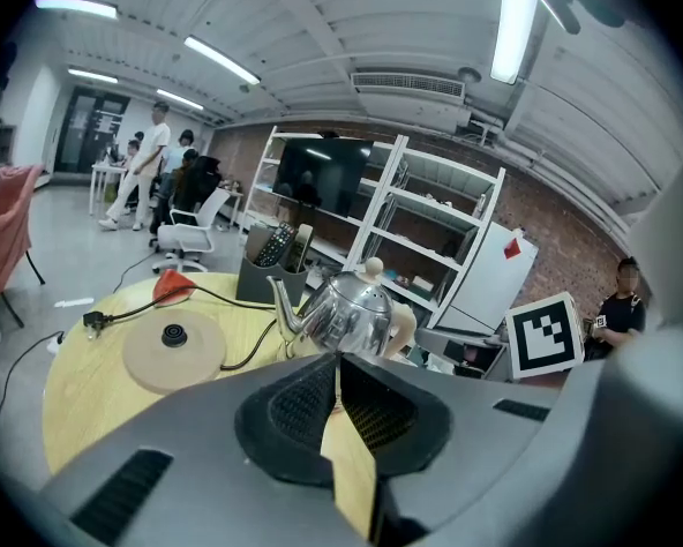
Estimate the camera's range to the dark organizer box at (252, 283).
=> 0.37 m.
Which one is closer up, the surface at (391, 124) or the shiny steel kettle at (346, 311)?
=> The shiny steel kettle at (346, 311).
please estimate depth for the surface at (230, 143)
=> 3.59 m.
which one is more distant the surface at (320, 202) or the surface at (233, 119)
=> The surface at (233, 119).
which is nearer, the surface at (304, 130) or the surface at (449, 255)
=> The surface at (449, 255).
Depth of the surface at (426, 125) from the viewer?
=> 1.68 m.
